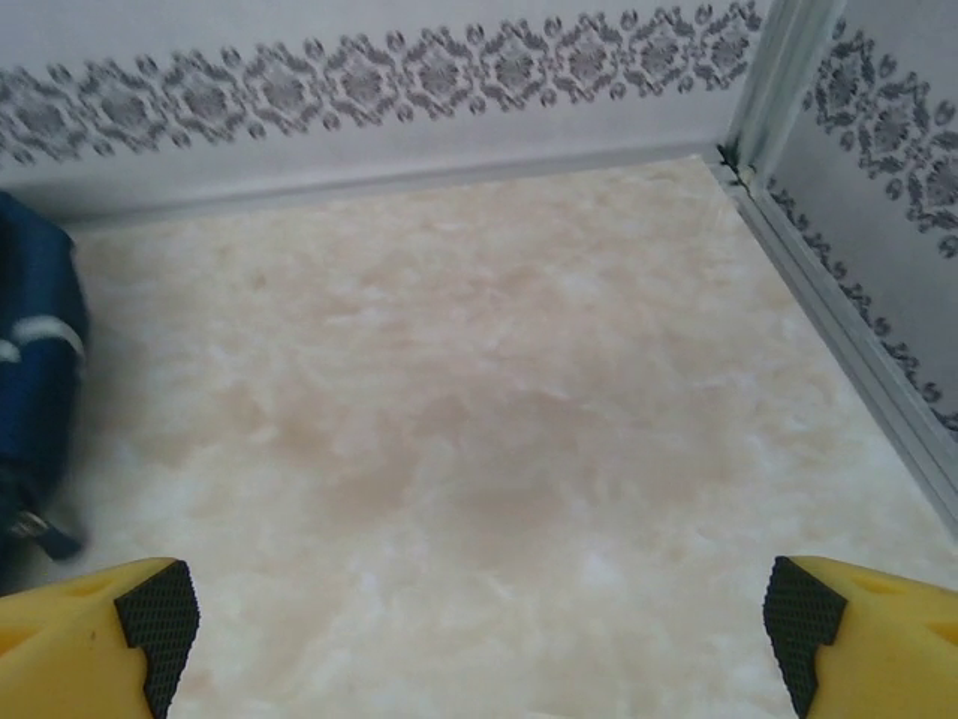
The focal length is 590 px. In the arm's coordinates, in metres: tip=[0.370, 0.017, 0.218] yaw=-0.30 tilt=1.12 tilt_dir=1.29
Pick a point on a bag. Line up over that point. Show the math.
Bag: at (45, 321)
Where the gripper would land: below the image
Offset right in the image: about -0.233 m
Offset up in the image: about 0.178 m
Image right, in the arm's axes = (cos(yaw), sin(yaw)) = (cos(-0.30), sin(-0.30)) = (0.955, -0.296)
Image up, in the arm's axes = (-sin(yaw), cos(yaw)) = (0.296, 0.955)
Move = offset right * image right + offset up * image up = -0.233 * (0.955, -0.296) + 0.178 * (0.296, 0.955) = (-0.170, 0.239) m
Goal = tip + move = (0.370, 0.017) + (-0.170, 0.239) = (0.200, 0.256) m
Distance to move = sqrt((-0.170)^2 + 0.239^2) = 0.293 m
Already lined up (within 0.02 m)? 0.293 >= 0.02, so no
